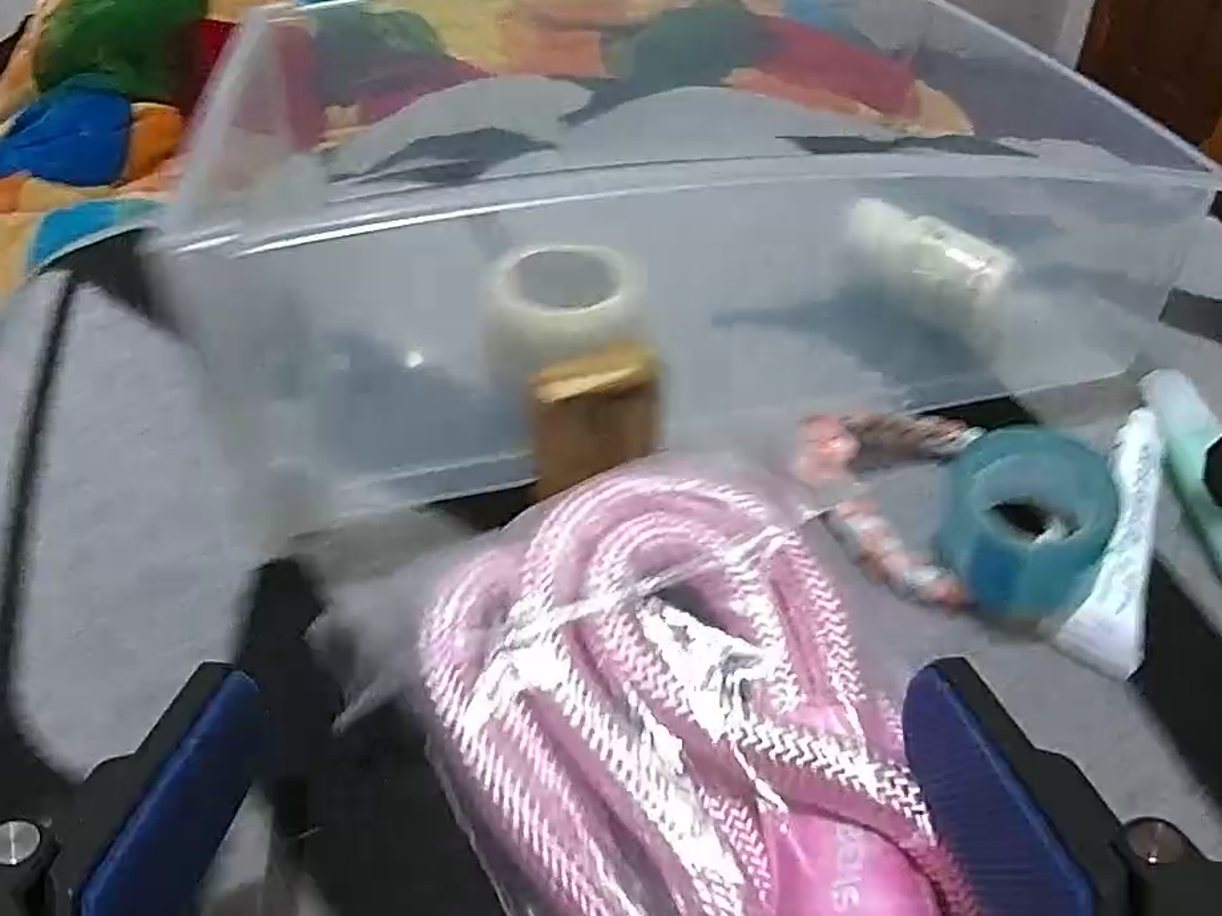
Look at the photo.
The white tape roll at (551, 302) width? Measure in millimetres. To grasp the white tape roll at (551, 302), the gripper must open about 29 millimetres.
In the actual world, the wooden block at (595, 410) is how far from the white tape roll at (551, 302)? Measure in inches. A straight line from the wooden block at (595, 410) to the white tape roll at (551, 302) would be 0.8 inches long.
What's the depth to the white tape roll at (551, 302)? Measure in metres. In camera coordinates, the white tape roll at (551, 302) has a depth of 0.141 metres.
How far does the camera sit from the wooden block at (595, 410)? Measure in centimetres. The camera sees the wooden block at (595, 410) at a depth of 14.5 centimetres.
